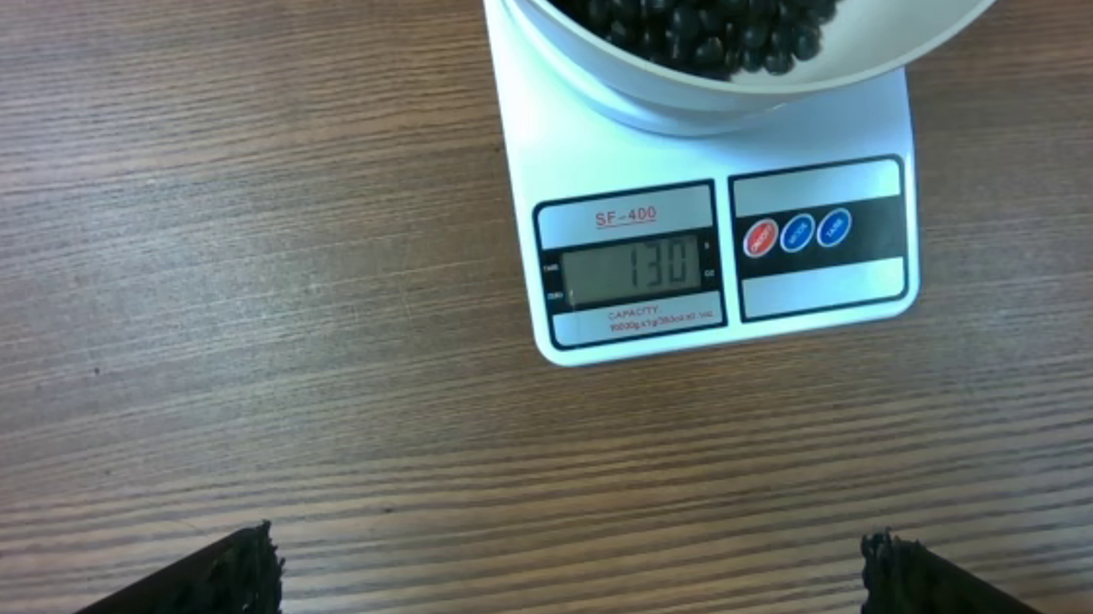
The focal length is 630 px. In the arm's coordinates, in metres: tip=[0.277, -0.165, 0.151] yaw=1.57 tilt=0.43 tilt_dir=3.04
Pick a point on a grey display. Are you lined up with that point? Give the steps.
Grey display: at (631, 271)
Where the gripper would land: (564, 416)
Gap right in the image ~ 0.025 m
Gap up in the image ~ 0.058 m
Image right, in the arm's axes = (cos(yaw), sin(yaw)) = (cos(1.57), sin(1.57)) = (0.001, 1.000)
Image up, in the arm's axes = (-sin(yaw), cos(yaw)) = (-1.000, 0.001)
Move = gap right * image right + gap up * image up = 0.025 * (0.001, 1.000) + 0.058 * (-1.000, 0.001) = (-0.058, 0.025) m
Goal = tip + move = (0.277, -0.165) + (-0.058, 0.025) = (0.219, -0.140) m
Length of the move = sqrt((-0.058)**2 + 0.025**2) = 0.063 m
Lined up (within 0.02 m)? 0.063 >= 0.02, so no
